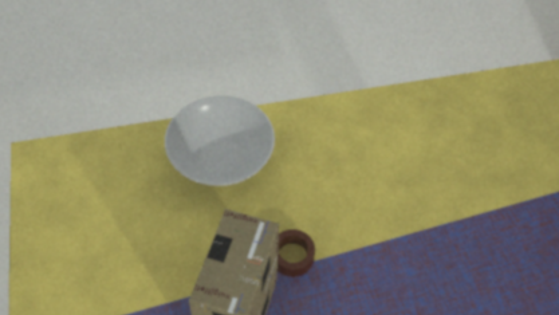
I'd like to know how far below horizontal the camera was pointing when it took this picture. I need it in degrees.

56 degrees.

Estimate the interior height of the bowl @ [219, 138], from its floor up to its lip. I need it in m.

0.035m.

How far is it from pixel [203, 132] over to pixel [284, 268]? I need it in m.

0.205m.

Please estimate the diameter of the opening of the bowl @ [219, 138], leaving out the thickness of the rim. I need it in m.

0.123m.

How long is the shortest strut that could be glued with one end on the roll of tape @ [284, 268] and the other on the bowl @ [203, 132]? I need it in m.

0.071m.

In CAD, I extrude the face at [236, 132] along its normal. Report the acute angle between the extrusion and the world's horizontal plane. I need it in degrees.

55 degrees.

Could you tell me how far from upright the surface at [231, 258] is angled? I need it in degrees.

90 degrees.

